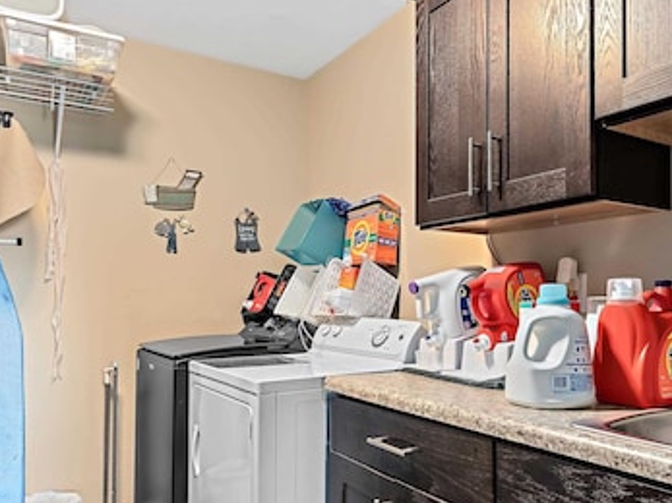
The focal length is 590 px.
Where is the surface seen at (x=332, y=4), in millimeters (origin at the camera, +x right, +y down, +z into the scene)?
(-5, -1049, 2654)

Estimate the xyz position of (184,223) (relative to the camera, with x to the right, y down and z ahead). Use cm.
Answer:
(-75, -13, 310)

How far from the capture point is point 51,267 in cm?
281

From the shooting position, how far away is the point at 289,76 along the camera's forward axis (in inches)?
136

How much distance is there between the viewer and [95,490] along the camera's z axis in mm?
2800

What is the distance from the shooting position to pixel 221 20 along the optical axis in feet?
9.30

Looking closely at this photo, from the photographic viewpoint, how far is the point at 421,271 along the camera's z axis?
2445mm

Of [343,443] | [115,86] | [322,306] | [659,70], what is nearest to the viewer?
[659,70]

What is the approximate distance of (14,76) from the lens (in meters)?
2.58

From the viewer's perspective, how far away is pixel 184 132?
3.14 m

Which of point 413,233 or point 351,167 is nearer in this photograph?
point 413,233

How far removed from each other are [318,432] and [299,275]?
44.2 inches

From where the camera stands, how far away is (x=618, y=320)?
1.27 meters

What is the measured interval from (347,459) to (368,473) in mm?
119

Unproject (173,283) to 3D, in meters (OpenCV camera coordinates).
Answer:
(-0.81, 0.17, 3.07)

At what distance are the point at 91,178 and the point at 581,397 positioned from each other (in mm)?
2478

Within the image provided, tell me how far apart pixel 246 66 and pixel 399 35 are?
39.9 inches

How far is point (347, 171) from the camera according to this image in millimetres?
3045

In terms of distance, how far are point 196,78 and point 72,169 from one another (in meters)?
0.77

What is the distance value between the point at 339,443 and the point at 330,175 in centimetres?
182

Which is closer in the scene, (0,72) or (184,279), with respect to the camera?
(0,72)

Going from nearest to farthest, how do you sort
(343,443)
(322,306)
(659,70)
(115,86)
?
(659,70) → (343,443) → (322,306) → (115,86)

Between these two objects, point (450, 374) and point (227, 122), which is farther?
point (227, 122)
